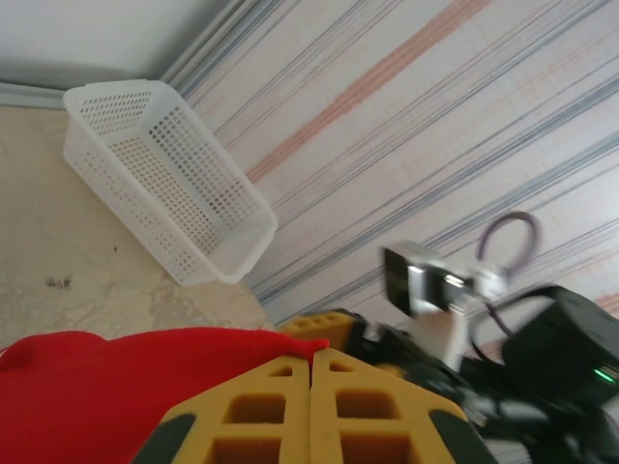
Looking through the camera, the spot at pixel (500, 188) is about 62.3 cm away.
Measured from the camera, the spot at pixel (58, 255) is 47.7 cm away.
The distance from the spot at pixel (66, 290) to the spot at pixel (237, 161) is 41.0 cm.
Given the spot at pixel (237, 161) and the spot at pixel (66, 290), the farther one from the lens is the spot at pixel (237, 161).
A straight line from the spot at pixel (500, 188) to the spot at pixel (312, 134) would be 34.1 cm long.
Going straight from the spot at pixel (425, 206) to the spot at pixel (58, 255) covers 56.8 cm.
